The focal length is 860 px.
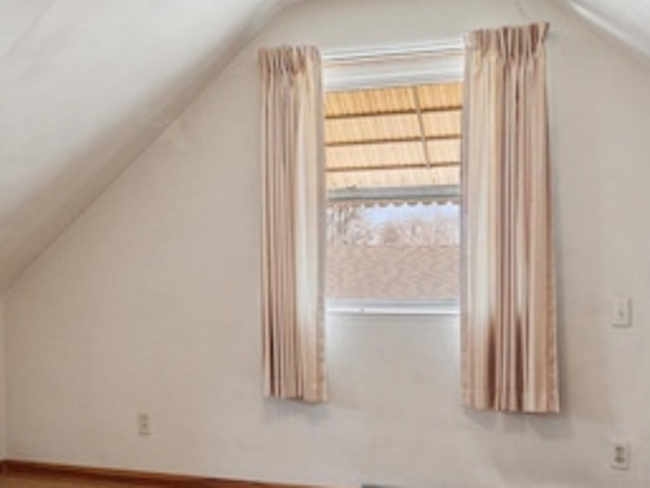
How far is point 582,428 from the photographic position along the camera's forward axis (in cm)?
396

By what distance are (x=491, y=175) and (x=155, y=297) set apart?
1.88 meters

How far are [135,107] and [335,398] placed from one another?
174 cm

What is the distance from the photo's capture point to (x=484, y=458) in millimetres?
4076

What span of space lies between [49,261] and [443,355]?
2.29 meters

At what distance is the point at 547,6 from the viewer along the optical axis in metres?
4.11

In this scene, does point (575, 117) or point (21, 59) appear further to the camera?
point (575, 117)

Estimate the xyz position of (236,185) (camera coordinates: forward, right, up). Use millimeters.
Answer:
(4515, -470, 297)

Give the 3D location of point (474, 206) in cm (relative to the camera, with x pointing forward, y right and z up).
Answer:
(409, 69, 17)

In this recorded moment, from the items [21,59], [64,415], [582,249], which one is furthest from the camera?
[64,415]

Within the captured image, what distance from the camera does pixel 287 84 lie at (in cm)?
437

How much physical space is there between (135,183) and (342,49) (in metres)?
1.32

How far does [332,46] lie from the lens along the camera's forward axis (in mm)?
4384

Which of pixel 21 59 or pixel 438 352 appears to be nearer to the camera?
pixel 21 59

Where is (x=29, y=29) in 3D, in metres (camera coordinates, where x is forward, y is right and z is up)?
(3.19, -1.10, 0.79)

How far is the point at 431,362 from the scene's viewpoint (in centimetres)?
420

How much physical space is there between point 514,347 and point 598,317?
40 centimetres

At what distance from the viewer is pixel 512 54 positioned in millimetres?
4081

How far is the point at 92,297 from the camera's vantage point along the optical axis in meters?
4.73

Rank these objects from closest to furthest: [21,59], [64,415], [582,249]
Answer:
[21,59] → [582,249] → [64,415]

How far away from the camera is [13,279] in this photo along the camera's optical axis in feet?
16.0

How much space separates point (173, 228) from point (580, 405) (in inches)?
88.3

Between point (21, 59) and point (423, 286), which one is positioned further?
point (423, 286)
